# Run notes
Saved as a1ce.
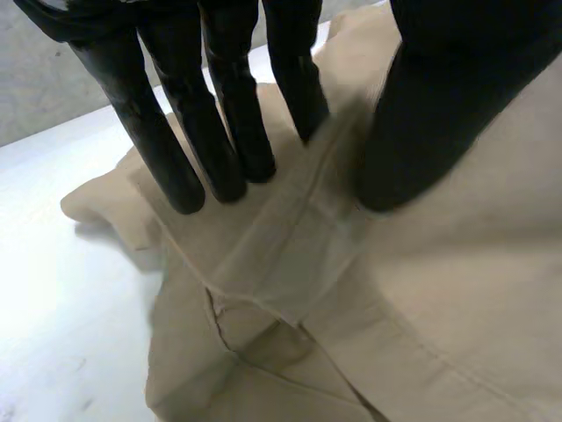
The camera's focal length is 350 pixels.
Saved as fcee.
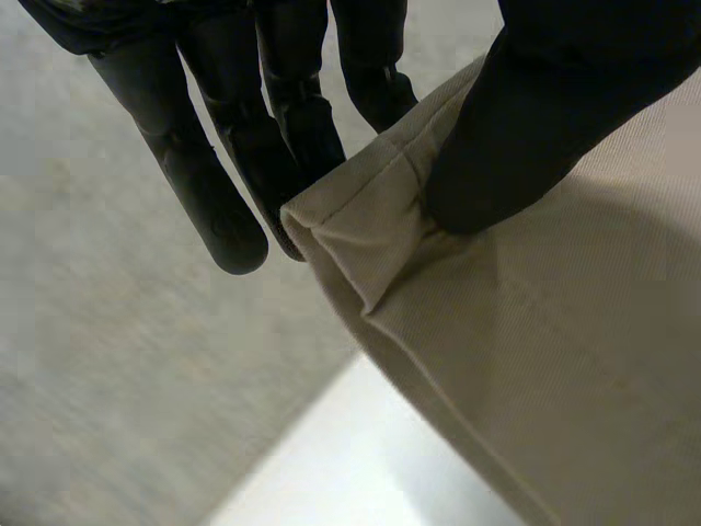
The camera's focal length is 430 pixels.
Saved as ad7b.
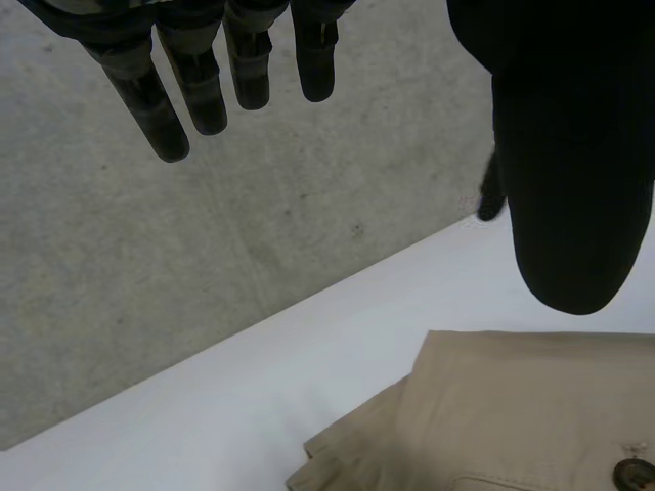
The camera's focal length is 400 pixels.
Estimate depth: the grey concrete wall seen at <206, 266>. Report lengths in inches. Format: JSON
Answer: {"answer_in": 25.5}
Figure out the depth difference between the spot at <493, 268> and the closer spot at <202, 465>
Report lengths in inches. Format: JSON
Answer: {"answer_in": 6.6}
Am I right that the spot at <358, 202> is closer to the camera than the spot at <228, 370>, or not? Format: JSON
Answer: {"answer": false}
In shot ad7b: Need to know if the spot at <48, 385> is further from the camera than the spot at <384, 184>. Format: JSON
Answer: {"answer": false}
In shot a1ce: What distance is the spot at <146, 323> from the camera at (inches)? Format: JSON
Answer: {"answer_in": 7.3}
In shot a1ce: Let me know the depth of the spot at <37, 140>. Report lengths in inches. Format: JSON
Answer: {"answer_in": 21.8}
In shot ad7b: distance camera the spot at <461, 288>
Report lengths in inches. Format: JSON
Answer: {"answer_in": 19.4}
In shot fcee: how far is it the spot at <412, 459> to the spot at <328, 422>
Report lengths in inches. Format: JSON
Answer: {"answer_in": 7.2}
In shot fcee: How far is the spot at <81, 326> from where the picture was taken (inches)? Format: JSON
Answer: {"answer_in": 19.5}
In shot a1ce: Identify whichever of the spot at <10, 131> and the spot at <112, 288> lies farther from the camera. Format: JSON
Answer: {"answer": "spot at <10, 131>"}
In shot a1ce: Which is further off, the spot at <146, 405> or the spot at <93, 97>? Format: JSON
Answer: {"answer": "spot at <93, 97>"}
